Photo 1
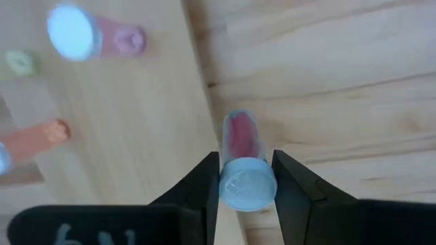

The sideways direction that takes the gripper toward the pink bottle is left.
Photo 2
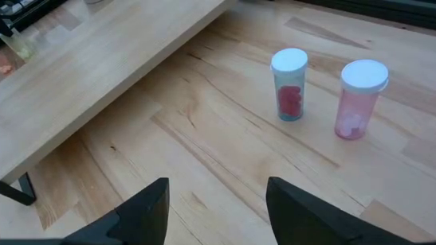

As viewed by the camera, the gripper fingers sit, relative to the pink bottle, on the left.
